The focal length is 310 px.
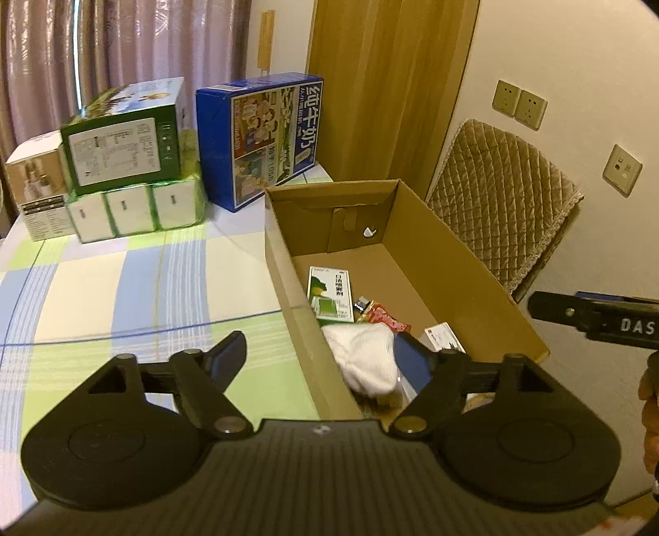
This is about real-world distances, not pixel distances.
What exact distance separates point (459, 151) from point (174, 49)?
1.227 meters

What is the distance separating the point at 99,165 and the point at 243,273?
0.300m

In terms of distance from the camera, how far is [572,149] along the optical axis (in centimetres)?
51.2

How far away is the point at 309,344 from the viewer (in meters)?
0.278

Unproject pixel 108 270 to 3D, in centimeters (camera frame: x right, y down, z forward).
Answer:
(-34.5, 1.5, 41.3)

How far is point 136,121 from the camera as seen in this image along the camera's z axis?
36.2cm

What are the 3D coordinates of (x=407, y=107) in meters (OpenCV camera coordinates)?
(0.246, -0.437, 0.775)

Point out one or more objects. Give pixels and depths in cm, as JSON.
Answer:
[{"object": "sock", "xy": [367, 359], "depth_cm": 24.4}, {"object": "table", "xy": [124, 280], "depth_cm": 40.5}]

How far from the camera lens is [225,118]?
0.438 metres

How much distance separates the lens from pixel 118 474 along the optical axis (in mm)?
37

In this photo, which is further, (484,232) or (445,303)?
(484,232)

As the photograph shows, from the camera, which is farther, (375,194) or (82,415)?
(375,194)

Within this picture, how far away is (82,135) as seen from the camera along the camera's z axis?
1.091 feet

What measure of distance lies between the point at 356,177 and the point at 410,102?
27.6 centimetres

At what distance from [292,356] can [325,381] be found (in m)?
0.119

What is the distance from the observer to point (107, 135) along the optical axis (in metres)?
0.355

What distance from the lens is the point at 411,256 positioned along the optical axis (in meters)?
0.465

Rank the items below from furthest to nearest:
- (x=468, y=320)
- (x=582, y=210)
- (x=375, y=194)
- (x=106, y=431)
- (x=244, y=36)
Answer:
(x=244, y=36), (x=582, y=210), (x=375, y=194), (x=468, y=320), (x=106, y=431)
